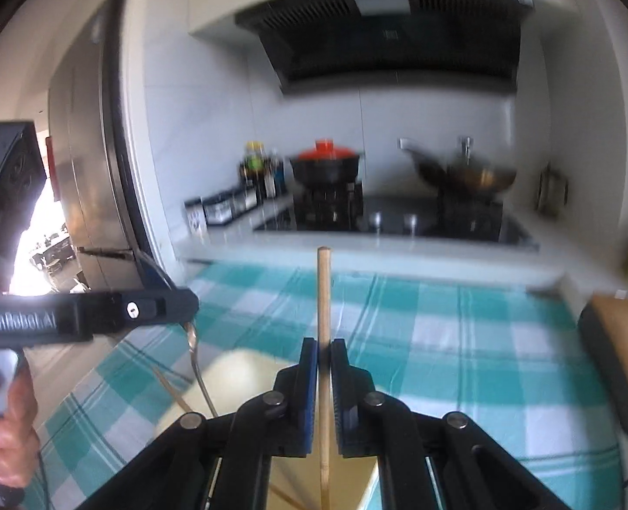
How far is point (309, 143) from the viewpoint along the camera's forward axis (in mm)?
1070

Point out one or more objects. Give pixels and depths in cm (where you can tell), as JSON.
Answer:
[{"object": "cream utensil holder", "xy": [362, 496]}, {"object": "wooden chopstick", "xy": [324, 287], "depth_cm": 12.0}]

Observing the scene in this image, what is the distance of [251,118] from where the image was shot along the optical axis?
3.548 ft

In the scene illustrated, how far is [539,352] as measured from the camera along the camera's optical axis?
29.2 centimetres

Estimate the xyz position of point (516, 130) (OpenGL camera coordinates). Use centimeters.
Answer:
(76.4, 49.9, -72.6)

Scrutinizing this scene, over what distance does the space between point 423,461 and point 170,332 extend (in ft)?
1.73

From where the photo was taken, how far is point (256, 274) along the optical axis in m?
0.62

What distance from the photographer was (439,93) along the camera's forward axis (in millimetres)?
797

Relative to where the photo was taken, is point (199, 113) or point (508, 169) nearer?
point (508, 169)

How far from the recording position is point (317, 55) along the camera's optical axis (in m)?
0.76

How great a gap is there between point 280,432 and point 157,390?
0.38 m

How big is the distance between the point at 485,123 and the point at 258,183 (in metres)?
0.93

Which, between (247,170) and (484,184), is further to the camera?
(247,170)

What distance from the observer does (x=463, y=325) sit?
38.9 centimetres

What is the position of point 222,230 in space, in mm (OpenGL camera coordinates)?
(-284, 80, -801)

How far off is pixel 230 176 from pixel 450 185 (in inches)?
31.40

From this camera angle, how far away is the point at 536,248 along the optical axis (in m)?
0.48

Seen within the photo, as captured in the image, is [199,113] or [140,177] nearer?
[140,177]
